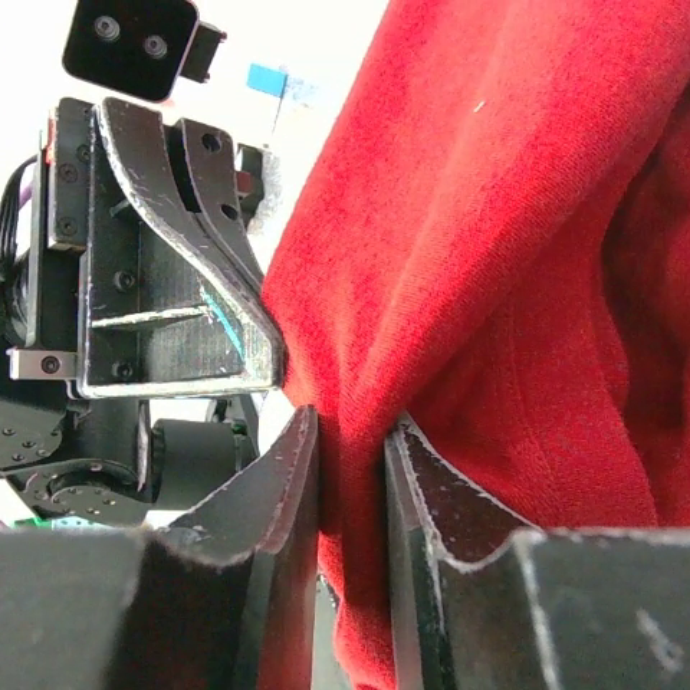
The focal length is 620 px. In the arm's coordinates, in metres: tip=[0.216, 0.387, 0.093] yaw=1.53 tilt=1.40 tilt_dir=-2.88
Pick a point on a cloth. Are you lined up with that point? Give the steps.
Cloth: at (623, 315)
Spot straight below the gripper: (594, 448)
Offset right in the image ≈ 0.032 m
Offset up in the image ≈ 0.029 m
Image right, in the arm's axes = (cos(yaw), sin(yaw)) = (cos(1.53), sin(1.53)) = (0.041, 0.999)
Image up, in the arm's axes = (-sin(yaw), cos(yaw)) = (-0.999, 0.041)
Move = offset right × image right + offset up × image up = 0.032 × (0.041, 0.999) + 0.029 × (-0.999, 0.041) = (-0.028, 0.033) m
Target = tip + move = (0.216, 0.387) + (-0.028, 0.033) = (0.188, 0.420) m
Distance to move = √((-0.028)² + 0.033²) = 0.043 m
Lined up (within 0.02 m)? 0.043 ≥ 0.02, so no
